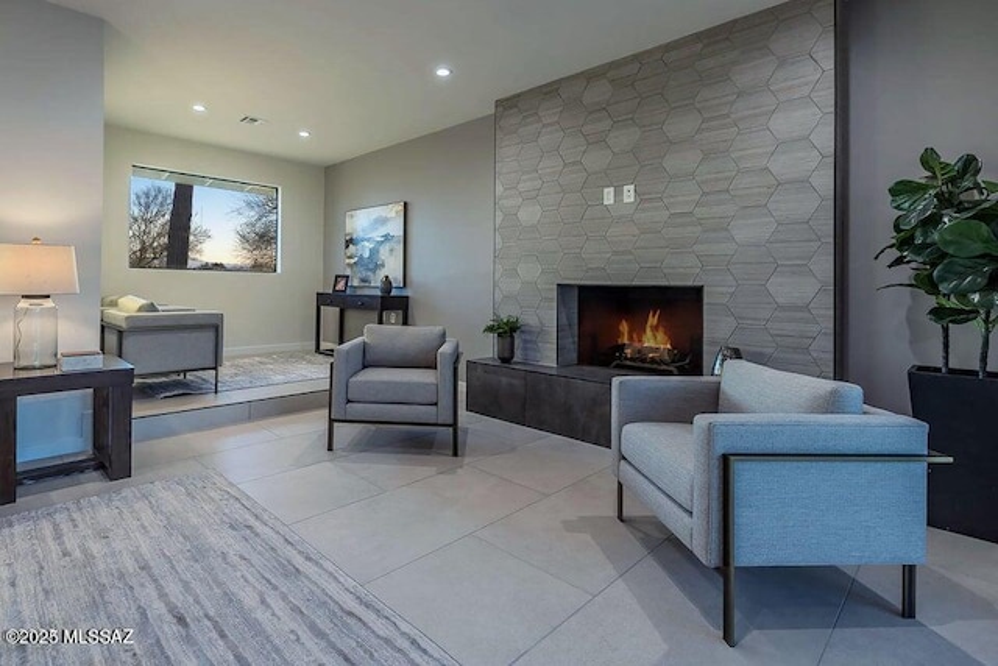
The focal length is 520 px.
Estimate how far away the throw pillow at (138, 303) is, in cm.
430.1
